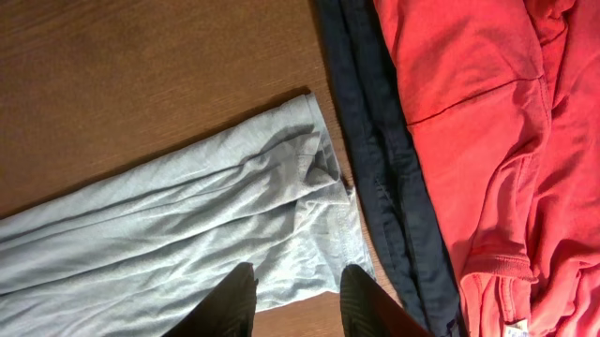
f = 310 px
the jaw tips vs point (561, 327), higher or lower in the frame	higher
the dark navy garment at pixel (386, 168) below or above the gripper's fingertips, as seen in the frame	above
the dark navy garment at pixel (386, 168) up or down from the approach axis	down
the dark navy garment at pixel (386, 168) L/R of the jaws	right
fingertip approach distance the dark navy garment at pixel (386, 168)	16.3 centimetres
